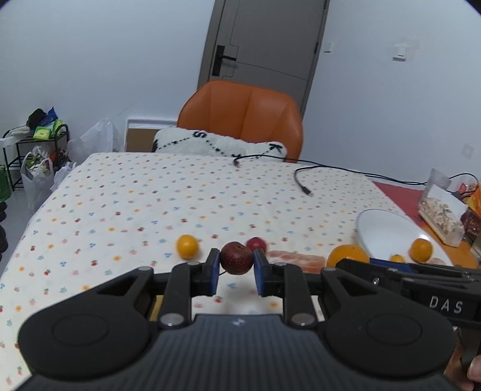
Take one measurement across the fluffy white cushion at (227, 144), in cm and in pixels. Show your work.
Physical size ≈ 48.0 cm
Edge pixels: (153, 139), (287, 149)
Size in pixels = √((287 − 153)² + (149 − 139)²) = 134 px
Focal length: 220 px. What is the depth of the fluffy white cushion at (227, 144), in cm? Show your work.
Depth = focal length × physical size ÷ size in pixels = 220 × 48.0 ÷ 134 = 78.8 cm
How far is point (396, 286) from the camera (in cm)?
10.0
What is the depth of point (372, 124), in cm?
104.8
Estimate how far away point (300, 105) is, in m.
1.687
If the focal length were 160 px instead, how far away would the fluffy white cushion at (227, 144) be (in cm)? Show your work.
Depth = focal length × physical size ÷ size in pixels = 160 × 48.0 ÷ 134 = 57.3 cm
